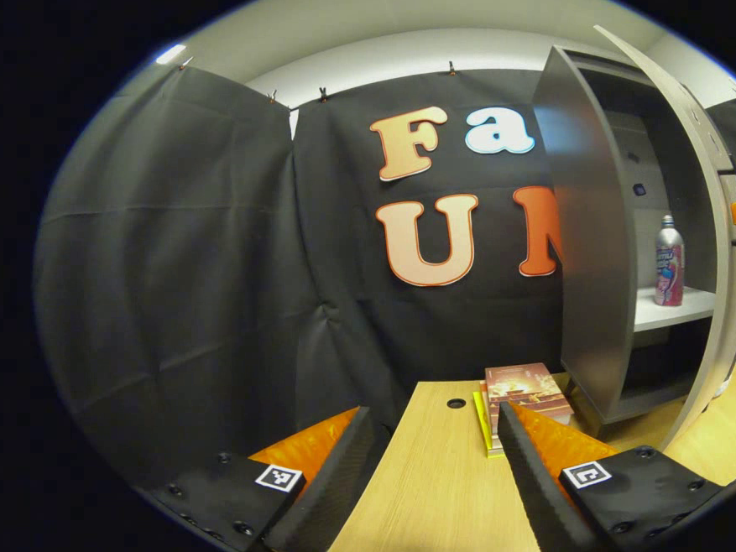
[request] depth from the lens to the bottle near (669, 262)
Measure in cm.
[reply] Its depth is about 25.6 cm.
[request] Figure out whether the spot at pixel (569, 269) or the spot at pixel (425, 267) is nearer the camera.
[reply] Pretty sure it's the spot at pixel (569, 269).
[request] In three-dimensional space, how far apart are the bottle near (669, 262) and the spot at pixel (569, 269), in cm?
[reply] About 27.3 cm, straight-line.
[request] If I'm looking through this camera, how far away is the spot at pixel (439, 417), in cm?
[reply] Looks like 63.0 cm.
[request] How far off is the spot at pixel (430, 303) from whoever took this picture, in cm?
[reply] The depth is 86.5 cm.
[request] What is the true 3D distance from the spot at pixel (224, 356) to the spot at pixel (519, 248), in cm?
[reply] About 90.3 cm, straight-line.
